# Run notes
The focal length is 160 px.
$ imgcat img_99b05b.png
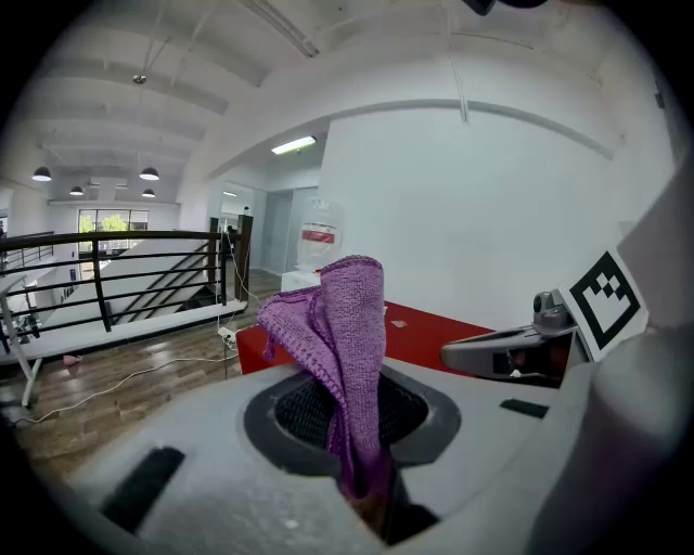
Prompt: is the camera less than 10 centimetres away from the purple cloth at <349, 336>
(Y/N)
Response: Y

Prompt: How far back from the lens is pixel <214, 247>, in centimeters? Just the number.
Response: 217.2

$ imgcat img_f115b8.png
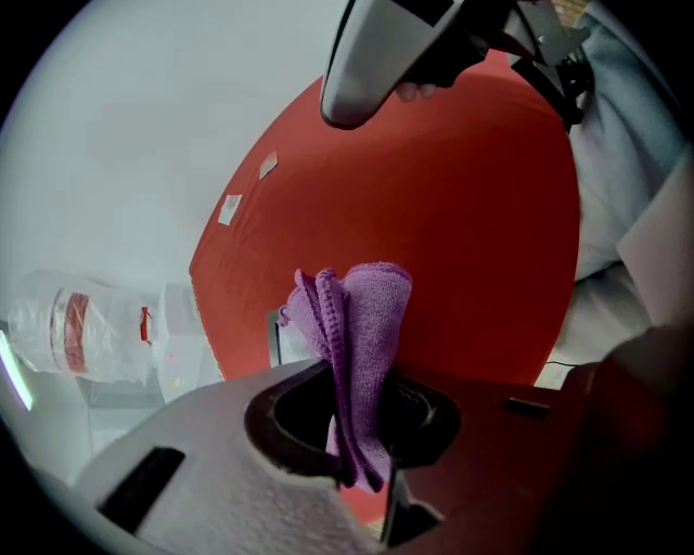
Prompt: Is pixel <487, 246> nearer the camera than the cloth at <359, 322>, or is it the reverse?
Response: cloth at <359, 322>

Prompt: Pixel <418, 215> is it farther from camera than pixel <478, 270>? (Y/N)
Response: Y

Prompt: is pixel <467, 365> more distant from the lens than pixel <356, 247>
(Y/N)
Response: N

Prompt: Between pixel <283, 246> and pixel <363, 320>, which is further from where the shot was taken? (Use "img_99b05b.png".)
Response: pixel <283, 246>

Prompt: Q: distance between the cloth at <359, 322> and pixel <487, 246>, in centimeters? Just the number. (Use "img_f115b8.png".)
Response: 11.9

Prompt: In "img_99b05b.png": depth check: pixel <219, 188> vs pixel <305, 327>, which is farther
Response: pixel <219, 188>

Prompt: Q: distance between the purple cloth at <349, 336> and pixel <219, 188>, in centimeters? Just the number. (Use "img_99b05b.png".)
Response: 455.5

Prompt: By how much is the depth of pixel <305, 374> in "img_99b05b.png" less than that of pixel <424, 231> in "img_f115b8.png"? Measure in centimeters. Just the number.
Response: 5.9

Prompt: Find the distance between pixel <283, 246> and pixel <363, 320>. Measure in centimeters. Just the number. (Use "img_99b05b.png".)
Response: 424.8

